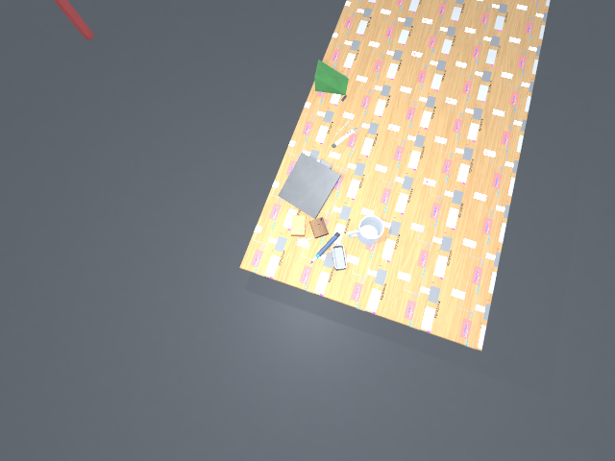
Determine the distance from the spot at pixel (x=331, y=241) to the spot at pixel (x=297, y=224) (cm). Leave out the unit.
13.3
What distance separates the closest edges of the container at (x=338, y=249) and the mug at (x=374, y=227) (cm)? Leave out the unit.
3.2
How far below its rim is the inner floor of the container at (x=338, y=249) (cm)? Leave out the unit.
3.1
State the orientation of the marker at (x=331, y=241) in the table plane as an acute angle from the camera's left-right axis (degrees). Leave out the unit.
47
